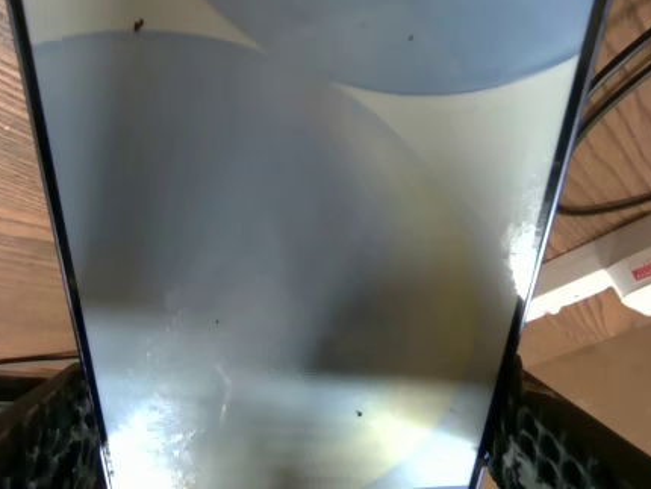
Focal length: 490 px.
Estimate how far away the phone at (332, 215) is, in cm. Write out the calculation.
Real span: about 7.4 cm
Edge pixels: (50, 215), (551, 215)
Span in the image = 551 - 50 = 501 px
Distance = focal length * real span / span in the image = 490 * 7.4 / 501 = 7.2 cm
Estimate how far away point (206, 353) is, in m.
0.084
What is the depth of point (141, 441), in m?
0.093
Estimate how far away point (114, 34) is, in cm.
6.3
